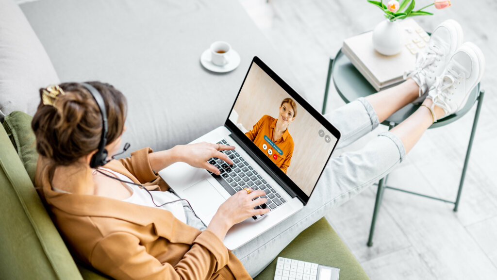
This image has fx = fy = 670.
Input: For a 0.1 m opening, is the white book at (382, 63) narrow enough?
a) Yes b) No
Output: b
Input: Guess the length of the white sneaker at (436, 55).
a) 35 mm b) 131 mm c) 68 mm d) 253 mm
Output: d
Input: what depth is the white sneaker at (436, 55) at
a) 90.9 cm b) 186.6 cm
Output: b
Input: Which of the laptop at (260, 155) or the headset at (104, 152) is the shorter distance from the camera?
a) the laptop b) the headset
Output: b
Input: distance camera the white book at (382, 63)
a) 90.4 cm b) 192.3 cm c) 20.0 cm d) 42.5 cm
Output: b
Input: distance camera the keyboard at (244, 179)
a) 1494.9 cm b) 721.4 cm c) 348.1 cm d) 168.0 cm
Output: d
